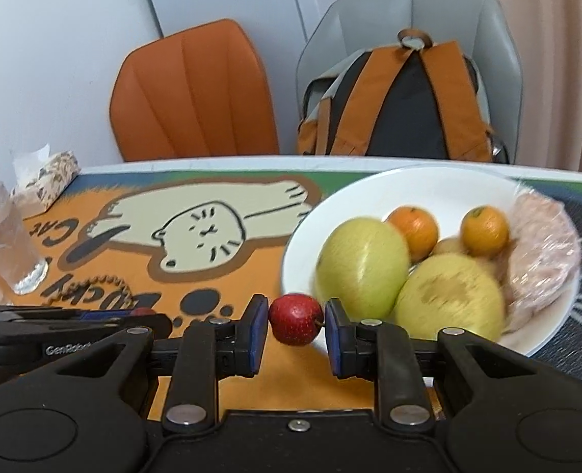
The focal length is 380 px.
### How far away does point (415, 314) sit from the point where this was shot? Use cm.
roughly 18.5 cm

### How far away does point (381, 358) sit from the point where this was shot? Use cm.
roughly 8.2 cm

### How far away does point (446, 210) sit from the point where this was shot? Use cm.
roughly 30.0 cm

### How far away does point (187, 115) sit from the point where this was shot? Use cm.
roughly 104.3 cm

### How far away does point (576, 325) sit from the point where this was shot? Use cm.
roughly 20.0 cm

